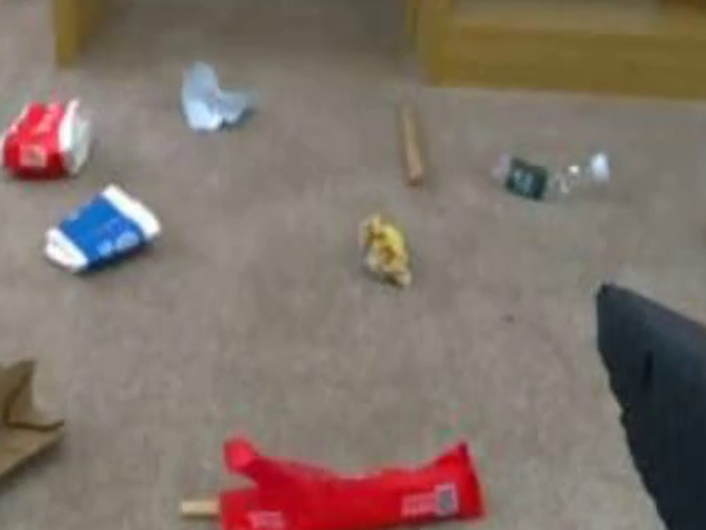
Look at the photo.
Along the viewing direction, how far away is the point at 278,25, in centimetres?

169.4 centimetres

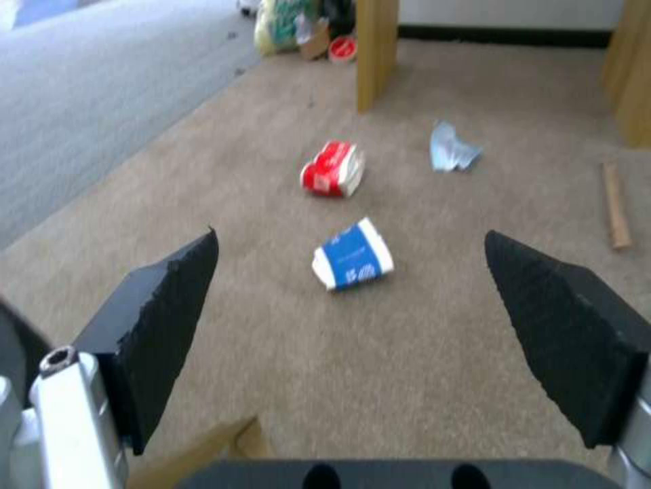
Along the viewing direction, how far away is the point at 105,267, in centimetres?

64.9 centimetres

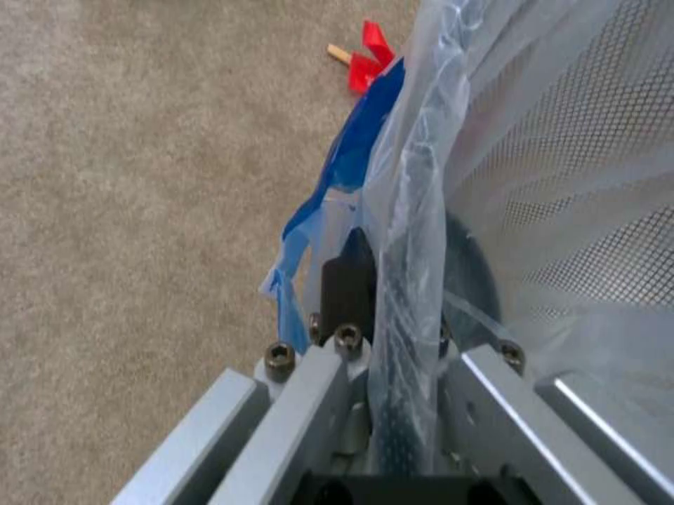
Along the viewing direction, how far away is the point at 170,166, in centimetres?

40.8 centimetres

